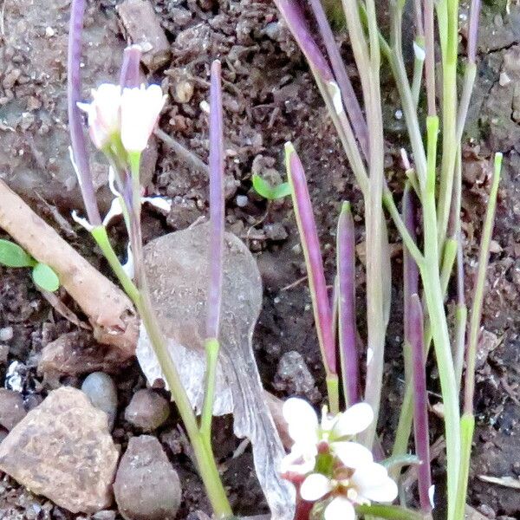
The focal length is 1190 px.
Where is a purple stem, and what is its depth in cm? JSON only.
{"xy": [217, 203], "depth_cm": 8.7}
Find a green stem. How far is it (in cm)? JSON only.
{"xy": [162, 349], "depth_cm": 8.2}
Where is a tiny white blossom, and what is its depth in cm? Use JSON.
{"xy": [346, 457], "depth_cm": 7.2}
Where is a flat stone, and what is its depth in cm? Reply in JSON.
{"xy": [78, 356], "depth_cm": 9.5}
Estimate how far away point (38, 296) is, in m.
0.098
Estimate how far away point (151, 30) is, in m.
0.101
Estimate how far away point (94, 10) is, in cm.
10.2
